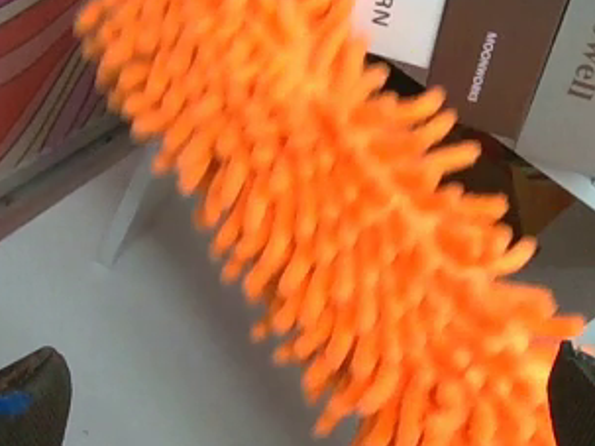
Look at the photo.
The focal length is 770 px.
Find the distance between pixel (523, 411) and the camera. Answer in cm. Somewhere near 24.1 cm.
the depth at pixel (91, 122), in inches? Somewhere near 25.5 in.
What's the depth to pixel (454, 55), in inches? About 11.9 in from the camera.
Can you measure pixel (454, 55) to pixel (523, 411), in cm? Somewhere around 13.9 cm.
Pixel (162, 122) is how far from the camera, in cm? Looks like 28.2 cm.
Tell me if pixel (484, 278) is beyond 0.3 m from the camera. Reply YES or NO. NO
